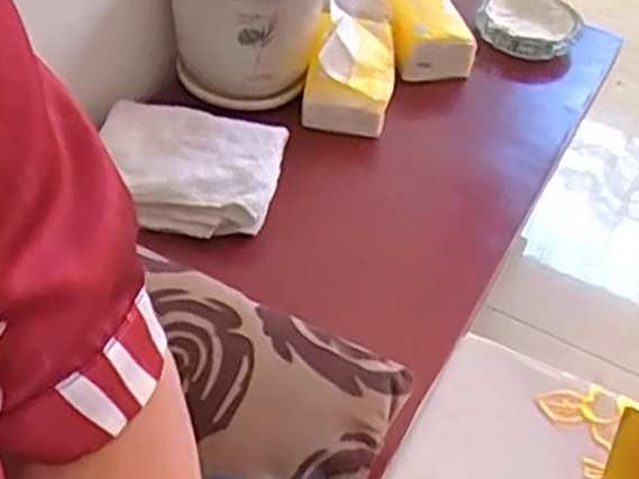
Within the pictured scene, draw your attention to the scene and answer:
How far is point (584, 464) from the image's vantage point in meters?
0.42

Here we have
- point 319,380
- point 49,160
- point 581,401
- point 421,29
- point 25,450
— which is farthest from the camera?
point 421,29

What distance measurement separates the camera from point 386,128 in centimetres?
95.1

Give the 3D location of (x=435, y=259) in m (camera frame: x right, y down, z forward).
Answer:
(0.125, 0.022, 0.894)

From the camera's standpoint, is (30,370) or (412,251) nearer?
(30,370)

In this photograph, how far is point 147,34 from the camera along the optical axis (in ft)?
3.16

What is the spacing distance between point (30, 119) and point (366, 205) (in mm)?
682

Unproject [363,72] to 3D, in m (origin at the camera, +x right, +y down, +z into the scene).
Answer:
(0.049, -0.186, 0.917)

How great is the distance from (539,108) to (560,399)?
590 mm

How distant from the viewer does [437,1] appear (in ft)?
3.43

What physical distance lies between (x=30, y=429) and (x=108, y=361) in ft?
0.12

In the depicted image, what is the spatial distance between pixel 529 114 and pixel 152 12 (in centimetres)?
45.6

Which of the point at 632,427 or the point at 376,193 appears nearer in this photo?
the point at 632,427

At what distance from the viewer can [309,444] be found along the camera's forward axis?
57.7 cm

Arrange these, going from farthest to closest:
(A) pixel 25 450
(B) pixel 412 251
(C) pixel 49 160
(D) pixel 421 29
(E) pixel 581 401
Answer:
(D) pixel 421 29 > (B) pixel 412 251 > (E) pixel 581 401 > (A) pixel 25 450 > (C) pixel 49 160

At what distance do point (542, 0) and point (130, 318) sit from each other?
91.6 cm

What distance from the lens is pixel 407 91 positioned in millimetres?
973

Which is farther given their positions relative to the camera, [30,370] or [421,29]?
[421,29]

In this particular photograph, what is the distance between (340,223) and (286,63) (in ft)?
0.63

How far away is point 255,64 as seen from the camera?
920 mm

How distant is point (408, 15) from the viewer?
40.50 inches

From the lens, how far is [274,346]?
0.61 metres

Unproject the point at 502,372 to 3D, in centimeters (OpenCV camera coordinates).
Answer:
(10.1, 7.4, 45.5)
